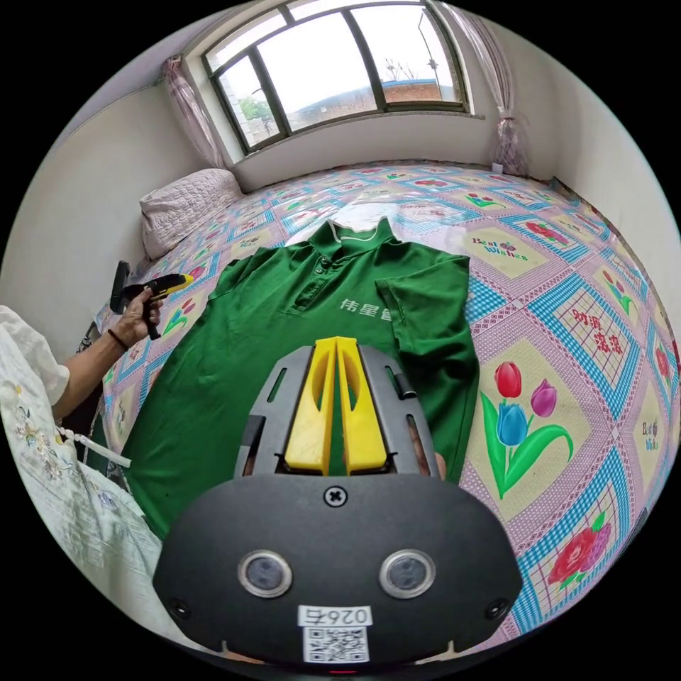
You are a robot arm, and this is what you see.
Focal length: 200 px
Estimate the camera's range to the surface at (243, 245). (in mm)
around 734 mm
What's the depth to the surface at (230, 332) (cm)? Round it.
around 40 cm
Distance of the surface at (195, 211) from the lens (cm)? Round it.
around 148 cm
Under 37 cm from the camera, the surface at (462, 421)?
yes
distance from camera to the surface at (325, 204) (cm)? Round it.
around 78 cm
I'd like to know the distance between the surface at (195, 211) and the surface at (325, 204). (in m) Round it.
around 1.83 m
